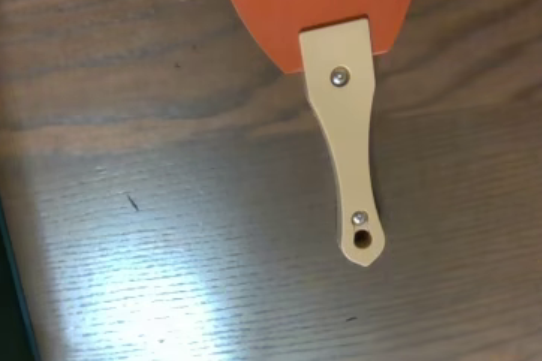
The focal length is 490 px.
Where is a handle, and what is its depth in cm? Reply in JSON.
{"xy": [334, 45], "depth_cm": 23.2}
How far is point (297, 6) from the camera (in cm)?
22.7
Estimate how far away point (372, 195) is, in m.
0.260
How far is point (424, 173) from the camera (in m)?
0.273
